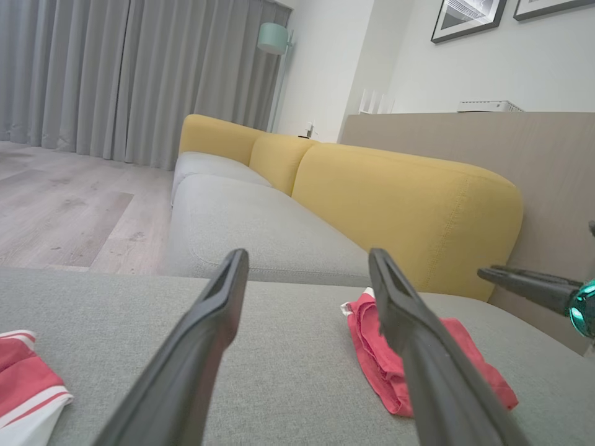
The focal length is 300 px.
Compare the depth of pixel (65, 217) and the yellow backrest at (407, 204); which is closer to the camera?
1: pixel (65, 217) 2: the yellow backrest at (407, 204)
2
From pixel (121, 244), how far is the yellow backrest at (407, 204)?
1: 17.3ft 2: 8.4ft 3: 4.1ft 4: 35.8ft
3
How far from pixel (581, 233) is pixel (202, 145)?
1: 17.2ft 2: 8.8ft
2
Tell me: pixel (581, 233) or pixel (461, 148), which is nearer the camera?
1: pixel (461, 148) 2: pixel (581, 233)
2
